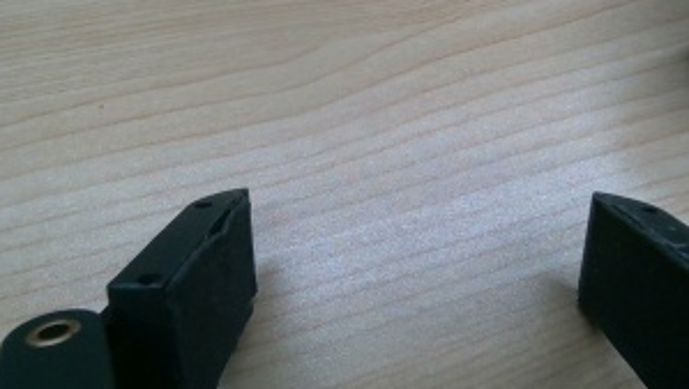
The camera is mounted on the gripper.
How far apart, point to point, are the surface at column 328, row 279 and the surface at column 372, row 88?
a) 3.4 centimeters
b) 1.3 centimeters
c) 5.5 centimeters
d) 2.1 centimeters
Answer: c
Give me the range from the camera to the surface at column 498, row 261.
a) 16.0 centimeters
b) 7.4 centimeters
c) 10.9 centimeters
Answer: c
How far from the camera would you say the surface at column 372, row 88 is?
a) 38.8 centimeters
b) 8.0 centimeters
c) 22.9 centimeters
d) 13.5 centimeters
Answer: d
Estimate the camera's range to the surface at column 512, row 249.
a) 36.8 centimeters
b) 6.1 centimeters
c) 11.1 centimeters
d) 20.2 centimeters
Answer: c
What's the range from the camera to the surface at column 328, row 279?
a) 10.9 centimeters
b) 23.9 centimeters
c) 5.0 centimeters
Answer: a
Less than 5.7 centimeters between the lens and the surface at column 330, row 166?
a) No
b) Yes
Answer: a
